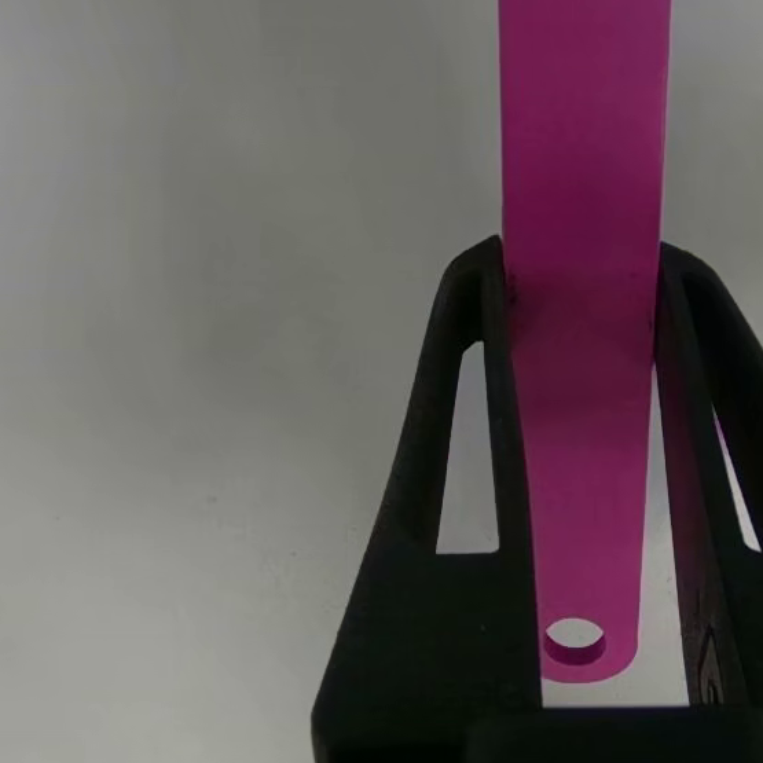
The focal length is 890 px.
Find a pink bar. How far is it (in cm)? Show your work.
Position in the image: (586, 98)
Edges: (503, 252), (659, 252)
Size in the image = 659 - 503 = 156 px
True size ≈ 2.0 cm
Distance = focal length * true size / size in the image = 890 * 2.0 / 156 = 11.4 cm
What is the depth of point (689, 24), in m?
0.137
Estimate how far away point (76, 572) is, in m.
0.169
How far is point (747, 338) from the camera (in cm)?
10.6
